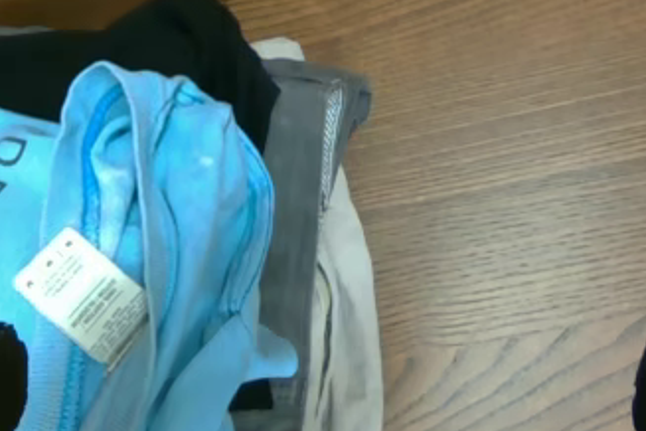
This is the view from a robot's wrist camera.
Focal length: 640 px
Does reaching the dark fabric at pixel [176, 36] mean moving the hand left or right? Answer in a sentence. Aligning the TCP with the dark fabric at pixel [176, 36] requires a shift to the left.
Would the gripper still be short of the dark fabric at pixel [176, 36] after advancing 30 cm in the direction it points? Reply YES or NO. NO
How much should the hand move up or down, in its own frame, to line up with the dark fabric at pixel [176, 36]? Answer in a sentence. The gripper's vertical error to the dark fabric at pixel [176, 36], expressed in its own frame, is 2.0 cm down.
